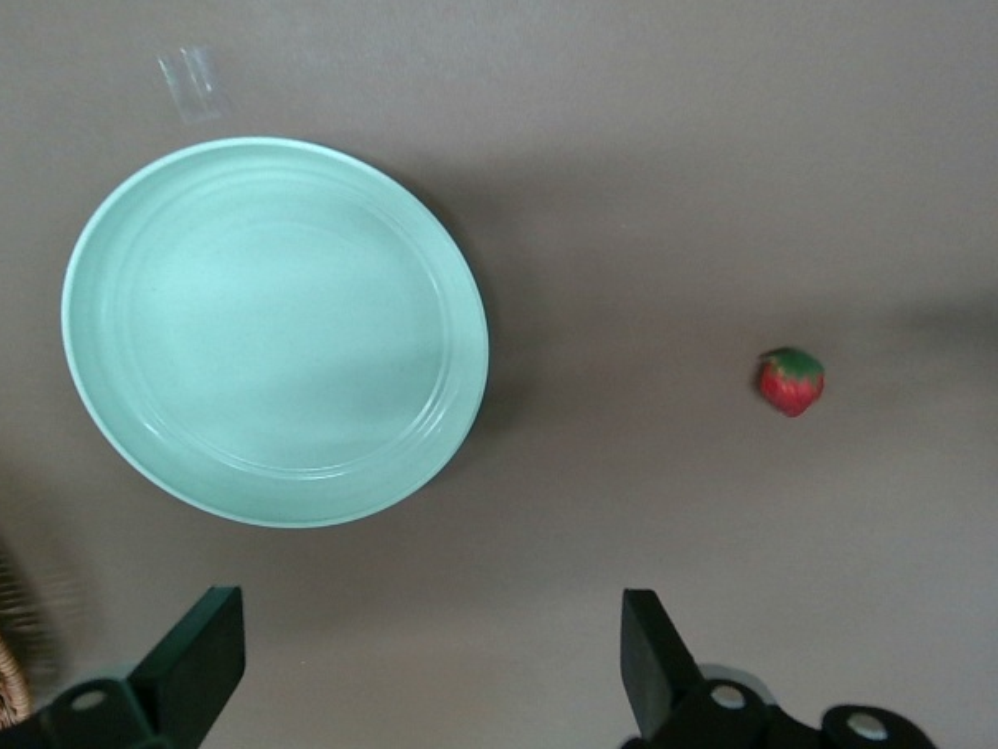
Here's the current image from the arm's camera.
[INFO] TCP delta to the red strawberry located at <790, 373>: Right: 17.6 cm; up: 4.0 cm; forward: 17.6 cm.
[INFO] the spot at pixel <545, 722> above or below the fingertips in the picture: Below.
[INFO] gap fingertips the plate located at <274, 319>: 19.6 cm.
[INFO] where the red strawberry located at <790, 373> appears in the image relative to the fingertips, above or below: Above.
